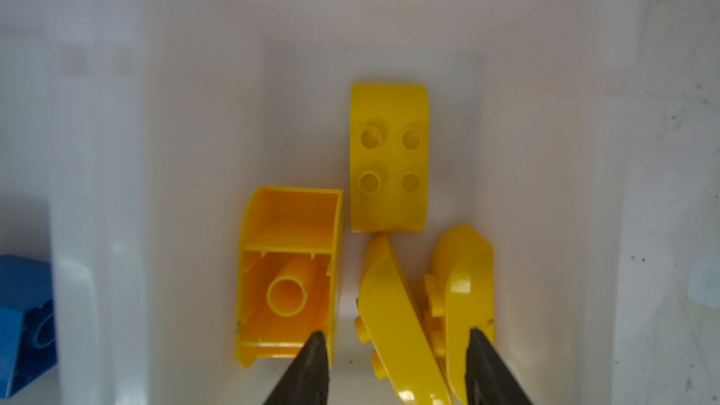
For the larger blue brick near (19, 298), what's the left/right correction for the gripper? In cm, please. Roughly is fine. Number only. Positive means right.
=> -14
In the approach direction, what's the distance between the fingertips and the larger blue brick near (19, 298)? In cm, please. Roughly is fine. Number only.
=> 2
